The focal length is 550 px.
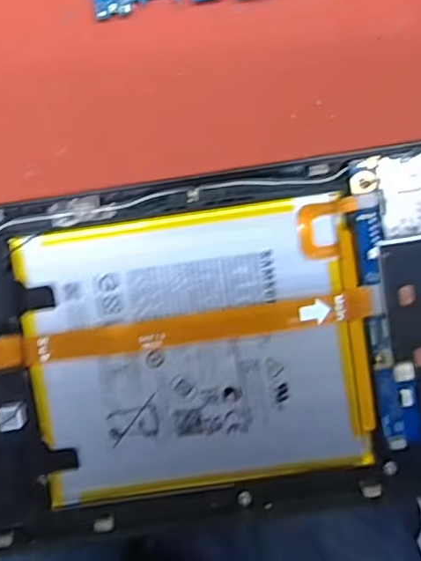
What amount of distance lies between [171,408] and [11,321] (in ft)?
0.21

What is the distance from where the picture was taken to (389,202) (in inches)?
7.65

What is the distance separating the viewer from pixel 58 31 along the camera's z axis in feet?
0.57

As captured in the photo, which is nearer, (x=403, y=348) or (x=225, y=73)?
(x=225, y=73)

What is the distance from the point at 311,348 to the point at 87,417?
8.3 centimetres

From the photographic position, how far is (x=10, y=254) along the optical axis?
18.7 cm

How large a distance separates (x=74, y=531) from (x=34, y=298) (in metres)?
0.09

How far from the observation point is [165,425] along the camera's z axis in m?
0.21

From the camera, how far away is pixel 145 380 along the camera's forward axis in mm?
202

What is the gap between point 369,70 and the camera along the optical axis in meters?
0.19

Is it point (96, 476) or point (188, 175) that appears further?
point (96, 476)

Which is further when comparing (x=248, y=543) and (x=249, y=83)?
(x=248, y=543)

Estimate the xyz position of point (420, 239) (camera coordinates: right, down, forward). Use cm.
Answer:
(7.2, -1.6, 19.8)

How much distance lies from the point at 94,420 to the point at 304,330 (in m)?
0.08

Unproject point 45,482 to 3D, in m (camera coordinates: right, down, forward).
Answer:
(-0.060, 0.071, 0.209)

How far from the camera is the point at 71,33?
0.17 meters

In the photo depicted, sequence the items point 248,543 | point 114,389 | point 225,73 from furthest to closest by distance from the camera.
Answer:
point 248,543
point 114,389
point 225,73

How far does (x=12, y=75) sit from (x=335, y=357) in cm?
14.9

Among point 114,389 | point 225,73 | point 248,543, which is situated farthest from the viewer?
point 248,543

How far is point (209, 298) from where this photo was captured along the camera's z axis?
0.647ft

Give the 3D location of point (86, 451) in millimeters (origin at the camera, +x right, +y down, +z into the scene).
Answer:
(-45, 59, 207)

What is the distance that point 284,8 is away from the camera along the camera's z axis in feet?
0.58

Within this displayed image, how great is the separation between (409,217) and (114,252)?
0.335ft
